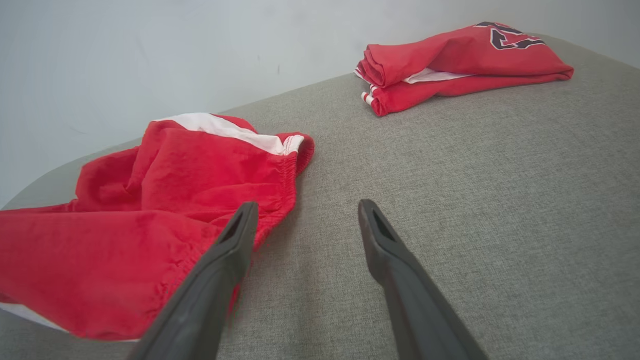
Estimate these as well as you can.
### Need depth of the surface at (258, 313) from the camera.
Roughly 15.2 cm.

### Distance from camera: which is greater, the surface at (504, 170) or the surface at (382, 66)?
The surface at (382, 66) lies farther out.

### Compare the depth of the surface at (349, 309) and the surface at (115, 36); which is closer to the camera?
The surface at (349, 309).

